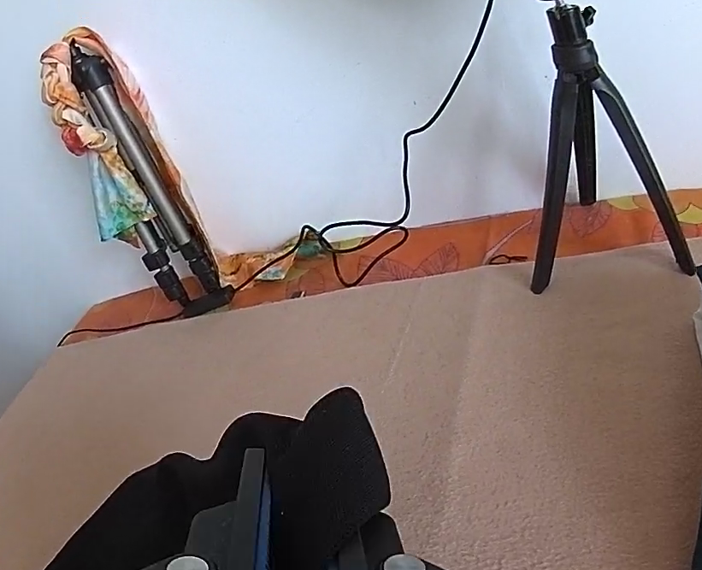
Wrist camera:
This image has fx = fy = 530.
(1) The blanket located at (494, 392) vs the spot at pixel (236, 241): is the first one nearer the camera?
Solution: yes
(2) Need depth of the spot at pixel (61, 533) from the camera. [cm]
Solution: around 35.8 cm
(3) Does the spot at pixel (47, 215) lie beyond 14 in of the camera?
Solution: yes
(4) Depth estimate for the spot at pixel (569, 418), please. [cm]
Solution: around 29.2 cm
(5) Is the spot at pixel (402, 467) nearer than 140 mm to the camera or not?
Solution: no
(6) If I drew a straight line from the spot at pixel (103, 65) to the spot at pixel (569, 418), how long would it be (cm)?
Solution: around 51.5 cm
